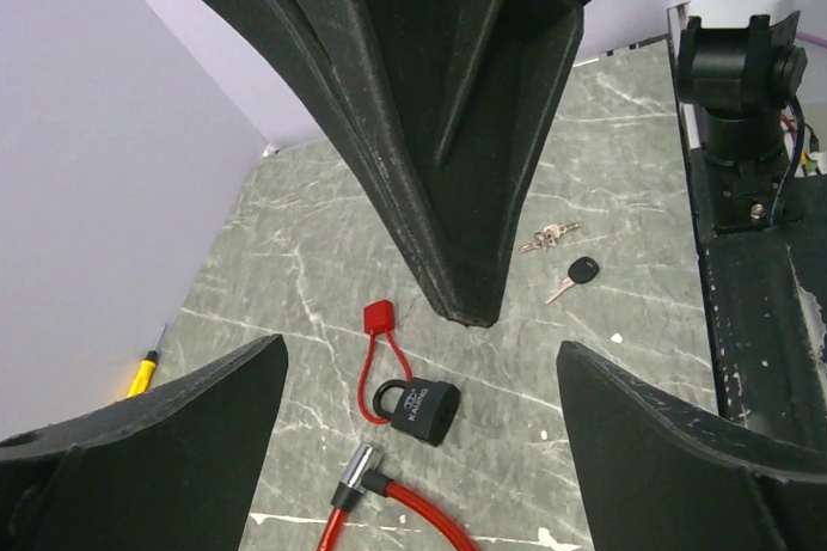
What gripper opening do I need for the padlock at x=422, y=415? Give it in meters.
Just about 0.052 meters.

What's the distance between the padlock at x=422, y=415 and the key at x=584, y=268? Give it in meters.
That's roughly 0.211 meters.

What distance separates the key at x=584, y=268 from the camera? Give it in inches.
20.0 inches.

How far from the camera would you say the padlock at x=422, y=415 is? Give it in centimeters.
46.4 centimeters from the camera.

